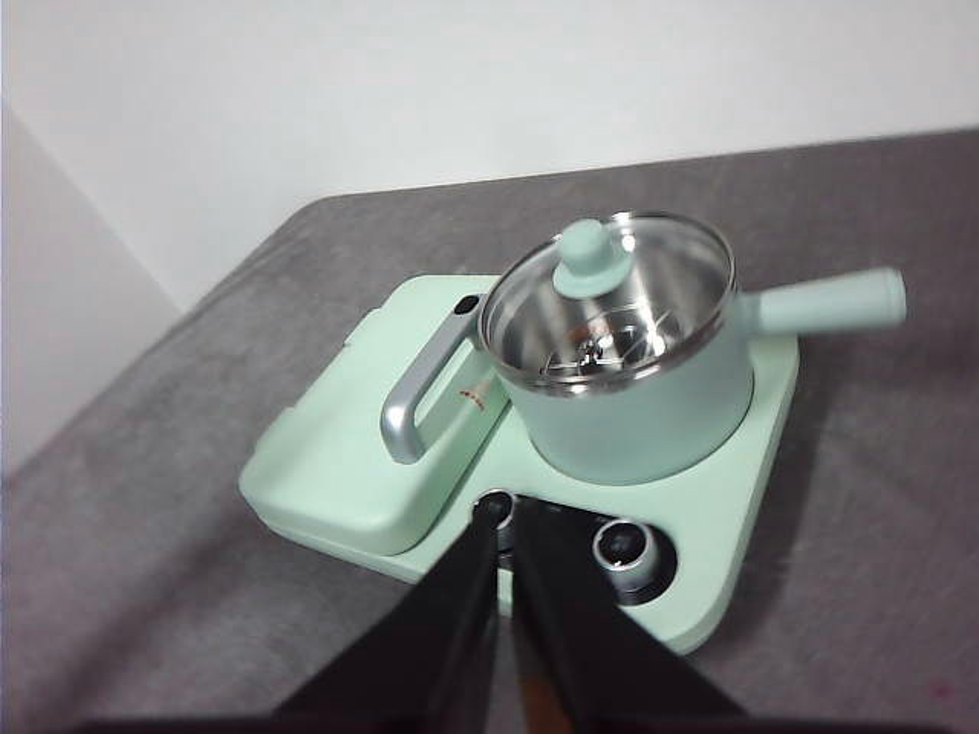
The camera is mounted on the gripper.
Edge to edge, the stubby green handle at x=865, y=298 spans 3 cm.
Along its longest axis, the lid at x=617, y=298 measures 16 cm.
